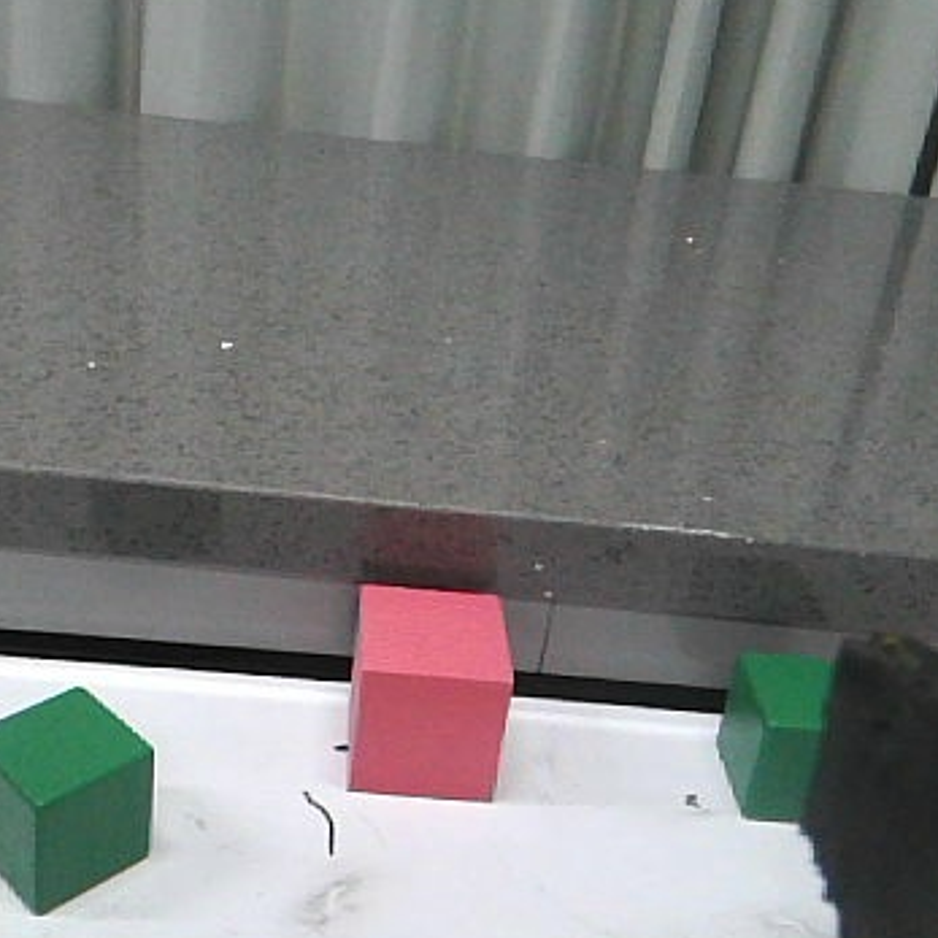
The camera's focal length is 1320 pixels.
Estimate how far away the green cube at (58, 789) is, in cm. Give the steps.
Actual size ≈ 6.5 cm
Opposite edges: (20, 712), (102, 876)
Size in pixels = √((102 - 20)² + (876 - 712)²) = 183 px
Depth = focal length × actual size / size in pixels = 1320 × 6.5 / 183 = 46.9 cm
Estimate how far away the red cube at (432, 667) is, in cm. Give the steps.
Actual size ≈ 8.1 cm
Opposite edges: (422, 796), (439, 594)
Size in pixels = √((439 - 422)² + (796 - 594)²) = 203 px
Depth = focal length × actual size / size in pixels = 1320 × 8.1 / 203 = 52.7 cm
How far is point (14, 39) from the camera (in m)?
1.114
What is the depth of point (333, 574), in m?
0.575
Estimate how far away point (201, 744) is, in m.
0.550
